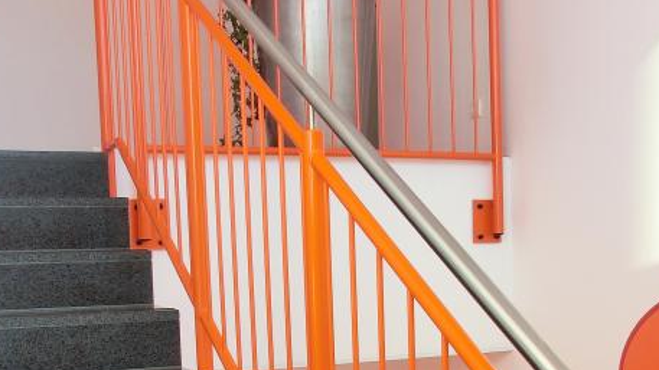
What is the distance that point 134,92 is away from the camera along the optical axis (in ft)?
9.66

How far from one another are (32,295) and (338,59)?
6.19 feet

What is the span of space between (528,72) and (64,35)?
8.35 ft

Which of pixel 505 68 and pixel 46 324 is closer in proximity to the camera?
pixel 46 324

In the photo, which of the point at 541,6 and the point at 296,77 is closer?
the point at 296,77

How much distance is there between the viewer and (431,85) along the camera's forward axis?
184 inches

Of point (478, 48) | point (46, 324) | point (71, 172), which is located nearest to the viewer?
point (46, 324)

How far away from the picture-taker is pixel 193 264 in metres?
2.44

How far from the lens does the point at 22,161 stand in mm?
2958

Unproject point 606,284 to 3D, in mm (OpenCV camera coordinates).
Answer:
(1043, 375, 3457)

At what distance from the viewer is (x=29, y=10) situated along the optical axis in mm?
5016

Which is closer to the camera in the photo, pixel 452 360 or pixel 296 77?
pixel 296 77

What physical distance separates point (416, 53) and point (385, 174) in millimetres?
3267

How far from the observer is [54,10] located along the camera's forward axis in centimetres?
507

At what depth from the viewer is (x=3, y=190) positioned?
2.94 meters

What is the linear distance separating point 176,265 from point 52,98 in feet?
9.04

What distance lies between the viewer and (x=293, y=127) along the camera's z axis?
74.8 inches

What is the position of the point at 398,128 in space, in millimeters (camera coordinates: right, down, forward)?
(372, -297, 5005)

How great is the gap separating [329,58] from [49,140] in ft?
5.95

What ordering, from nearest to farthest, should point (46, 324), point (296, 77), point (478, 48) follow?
point (296, 77), point (46, 324), point (478, 48)

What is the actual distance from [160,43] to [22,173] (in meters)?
0.63

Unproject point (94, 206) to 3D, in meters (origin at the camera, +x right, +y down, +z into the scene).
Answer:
(-0.70, 0.07, 2.81)

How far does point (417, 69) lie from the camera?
4841 millimetres
